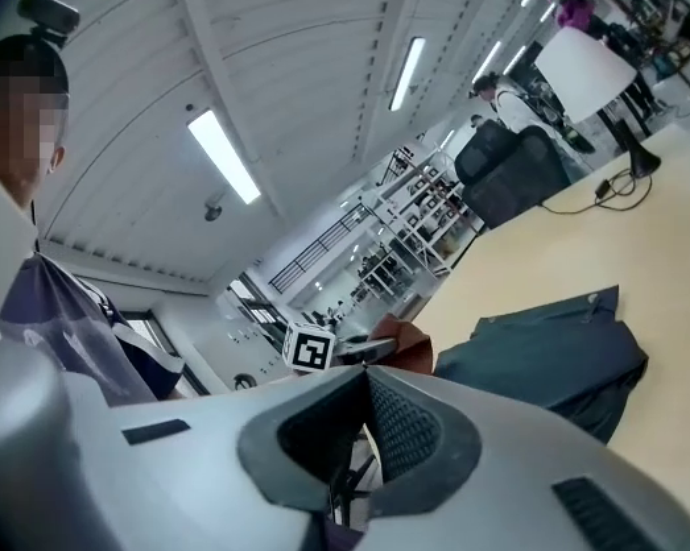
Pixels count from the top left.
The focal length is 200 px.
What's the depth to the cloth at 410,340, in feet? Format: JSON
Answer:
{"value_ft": 1.2}
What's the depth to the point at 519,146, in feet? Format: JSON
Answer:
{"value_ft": 1.8}
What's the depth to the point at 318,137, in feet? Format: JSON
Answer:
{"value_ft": 8.2}
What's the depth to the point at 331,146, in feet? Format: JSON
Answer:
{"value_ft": 9.4}
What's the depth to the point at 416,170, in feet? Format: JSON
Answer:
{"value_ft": 11.2}
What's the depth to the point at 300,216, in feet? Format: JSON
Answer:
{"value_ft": 11.9}
